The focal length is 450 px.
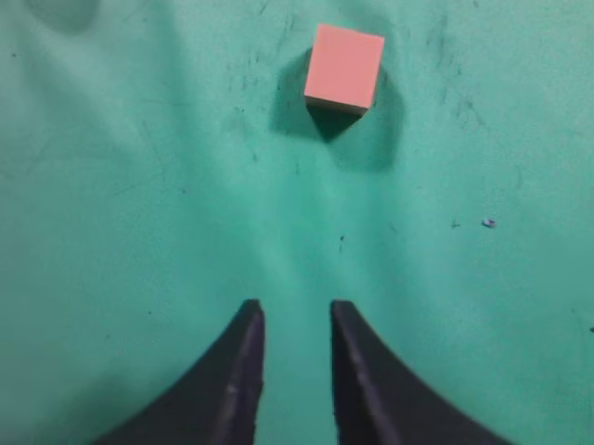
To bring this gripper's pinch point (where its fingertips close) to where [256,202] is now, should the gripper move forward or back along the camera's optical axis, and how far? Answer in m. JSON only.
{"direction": "forward", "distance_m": 0.112}

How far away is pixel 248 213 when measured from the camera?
234mm

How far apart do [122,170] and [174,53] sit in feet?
0.213

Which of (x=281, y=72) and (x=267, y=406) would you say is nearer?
(x=267, y=406)

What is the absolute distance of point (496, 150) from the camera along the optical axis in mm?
230

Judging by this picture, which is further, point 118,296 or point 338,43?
point 118,296

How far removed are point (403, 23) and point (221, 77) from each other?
94 mm

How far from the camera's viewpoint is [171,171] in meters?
0.234

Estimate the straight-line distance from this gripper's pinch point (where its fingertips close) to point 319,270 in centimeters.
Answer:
11.5

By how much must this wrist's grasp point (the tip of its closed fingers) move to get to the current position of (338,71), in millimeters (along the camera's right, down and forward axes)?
(18, -84, 79)

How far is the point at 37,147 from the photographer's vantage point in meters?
0.235

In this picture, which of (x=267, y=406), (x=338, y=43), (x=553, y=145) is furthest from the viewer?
(x=553, y=145)

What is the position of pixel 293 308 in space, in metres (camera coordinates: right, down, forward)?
(-0.003, 0.053, 0.235)

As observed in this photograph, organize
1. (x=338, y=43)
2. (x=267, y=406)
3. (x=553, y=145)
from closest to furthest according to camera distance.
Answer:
(x=267, y=406) → (x=338, y=43) → (x=553, y=145)

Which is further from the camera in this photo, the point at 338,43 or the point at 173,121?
the point at 173,121

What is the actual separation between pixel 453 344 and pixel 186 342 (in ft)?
0.454

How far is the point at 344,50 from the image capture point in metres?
0.200

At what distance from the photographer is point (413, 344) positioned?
9.29 inches

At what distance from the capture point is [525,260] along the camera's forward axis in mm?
232

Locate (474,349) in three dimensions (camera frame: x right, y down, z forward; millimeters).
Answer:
(90, 74, 235)

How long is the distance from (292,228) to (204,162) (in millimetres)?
56

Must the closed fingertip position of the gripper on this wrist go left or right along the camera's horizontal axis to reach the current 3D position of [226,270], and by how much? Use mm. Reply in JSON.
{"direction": "left", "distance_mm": 36}

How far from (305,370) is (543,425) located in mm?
129

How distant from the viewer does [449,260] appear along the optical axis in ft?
0.766

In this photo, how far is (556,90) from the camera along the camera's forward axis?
0.227m

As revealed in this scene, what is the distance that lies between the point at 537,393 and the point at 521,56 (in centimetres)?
17.1

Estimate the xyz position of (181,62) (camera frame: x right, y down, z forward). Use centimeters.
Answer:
(-5.9, -7.2, 23.1)
